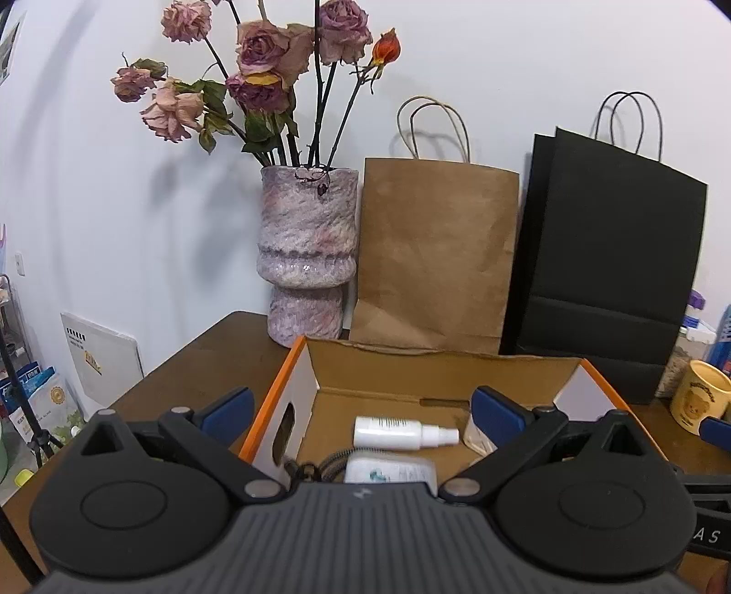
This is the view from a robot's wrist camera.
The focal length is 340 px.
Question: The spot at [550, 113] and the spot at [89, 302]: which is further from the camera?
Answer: spot at [89, 302]

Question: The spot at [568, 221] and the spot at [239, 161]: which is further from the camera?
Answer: spot at [239, 161]

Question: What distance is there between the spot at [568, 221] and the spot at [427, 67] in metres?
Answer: 0.28

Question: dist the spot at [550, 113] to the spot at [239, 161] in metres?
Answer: 0.49

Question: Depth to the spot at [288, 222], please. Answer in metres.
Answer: 0.38

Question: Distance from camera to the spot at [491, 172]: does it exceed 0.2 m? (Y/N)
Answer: Y

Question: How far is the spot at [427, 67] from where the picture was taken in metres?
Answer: 0.39

